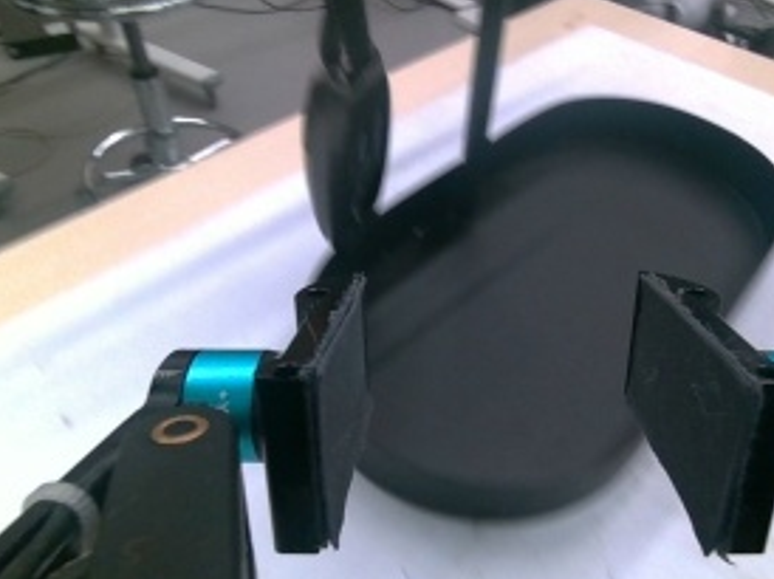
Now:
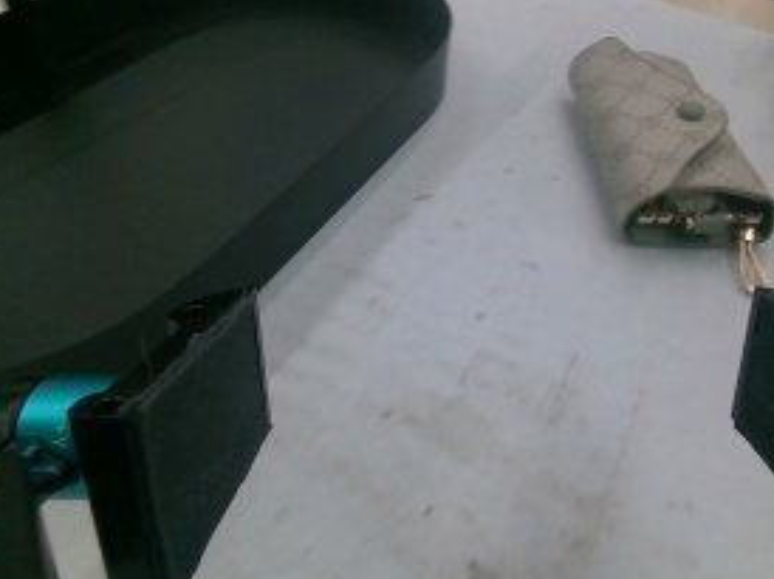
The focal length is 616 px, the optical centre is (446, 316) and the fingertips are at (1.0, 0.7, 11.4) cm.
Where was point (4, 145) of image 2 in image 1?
[439, 268]
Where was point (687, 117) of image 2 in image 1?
out of view
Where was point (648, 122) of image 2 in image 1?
out of view
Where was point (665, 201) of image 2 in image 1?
out of view
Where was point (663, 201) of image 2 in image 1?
out of view
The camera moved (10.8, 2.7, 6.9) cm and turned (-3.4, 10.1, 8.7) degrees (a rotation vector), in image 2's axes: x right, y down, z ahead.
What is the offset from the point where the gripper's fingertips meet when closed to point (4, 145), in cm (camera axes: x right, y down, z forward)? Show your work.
Same point in image 1: (439, 268)
Lens distortion: small
Without the rotation = (439, 268) rotated by (3.4, -10.1, -8.7) degrees = (319, 240)
Parallax in x = 319 - 4 = 315 px
Pixels from centre = 319 - 446 = -127 px
Depth = (focal length * move right - pixels from centre * move ahead) / parallax = (616 * 10.8 - (-127) * 6.9) / 315 = (6652.8 - (-876.3)) / 315 = 7529.1 / 315 = 23.9 cm
Right of the camera ≈ -17.4 cm
Down from the camera ≈ -6.7 cm
Offset = (right, down, depth) - fingertips = (-17.4, -6.7, 23.9) - (1.0, 0.7, 11.4) = (-18.4, -7.4, 12.5) cm
Between the fingers? no
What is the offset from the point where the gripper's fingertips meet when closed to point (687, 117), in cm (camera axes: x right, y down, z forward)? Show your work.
Same point in image 1: out of view, so can't triangulate
Depth by eye ≈ 24.0 cm
Right of the camera = (x - centre x) * depth / focal length = (687 - 446) * 24.0 / 616 = 9.4 cm
Down from the camera = (y - centre y) * depth / focal length = (117 - 316) * 24.0 / 616 = -7.8 cm
Offset = (right, down, depth) - fingertips = (9.4, -7.8, 24.0) - (1.0, 0.7, 11.4) = (8.4, -8.5, 12.6) cm
Between the fingers? no
